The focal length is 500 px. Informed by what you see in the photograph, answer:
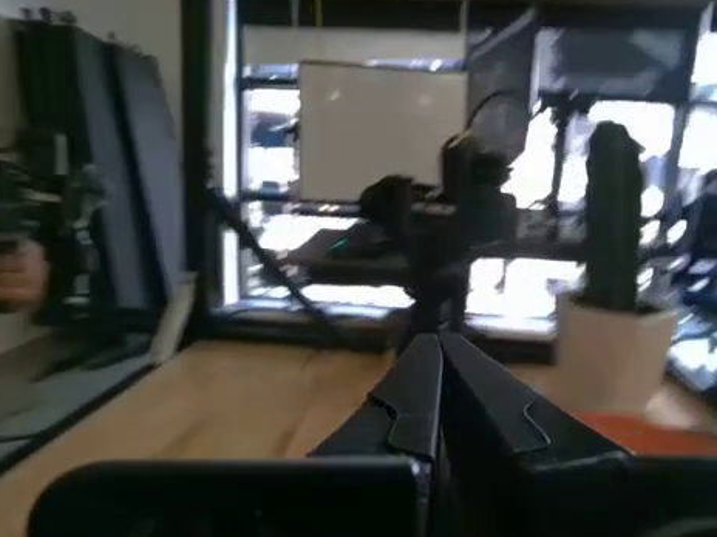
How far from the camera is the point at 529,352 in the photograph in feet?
2.63

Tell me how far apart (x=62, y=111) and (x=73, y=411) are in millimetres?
2658

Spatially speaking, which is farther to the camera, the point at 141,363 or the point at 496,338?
the point at 496,338

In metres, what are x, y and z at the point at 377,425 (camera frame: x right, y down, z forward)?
(0.003, 0.020, 0.065)

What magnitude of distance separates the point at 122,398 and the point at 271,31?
288.8 centimetres

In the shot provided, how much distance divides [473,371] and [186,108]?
0.77m

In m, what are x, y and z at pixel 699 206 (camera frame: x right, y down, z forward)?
(1.699, -0.313, 2.360)

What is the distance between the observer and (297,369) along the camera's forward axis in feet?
2.39

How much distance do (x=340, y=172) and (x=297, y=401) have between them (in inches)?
96.62

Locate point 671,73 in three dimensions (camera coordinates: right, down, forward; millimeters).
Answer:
(1842, -1152, 2796)

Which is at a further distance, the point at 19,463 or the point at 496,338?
the point at 496,338

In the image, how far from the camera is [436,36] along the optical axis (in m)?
2.72

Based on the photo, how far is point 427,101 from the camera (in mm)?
2713

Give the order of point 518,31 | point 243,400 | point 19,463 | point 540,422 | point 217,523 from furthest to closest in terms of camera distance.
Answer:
point 518,31 > point 243,400 > point 19,463 > point 540,422 > point 217,523

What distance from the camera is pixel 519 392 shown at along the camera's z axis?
74 millimetres

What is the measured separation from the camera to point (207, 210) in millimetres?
794

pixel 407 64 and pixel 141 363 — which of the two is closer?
pixel 141 363

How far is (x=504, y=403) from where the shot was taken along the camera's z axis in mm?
70

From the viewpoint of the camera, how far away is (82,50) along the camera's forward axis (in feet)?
8.88

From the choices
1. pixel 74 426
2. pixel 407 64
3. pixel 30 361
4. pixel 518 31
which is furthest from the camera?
pixel 407 64

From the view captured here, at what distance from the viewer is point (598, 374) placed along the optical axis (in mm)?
565

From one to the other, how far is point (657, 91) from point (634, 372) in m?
2.96

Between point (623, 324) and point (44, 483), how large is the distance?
59.0 centimetres
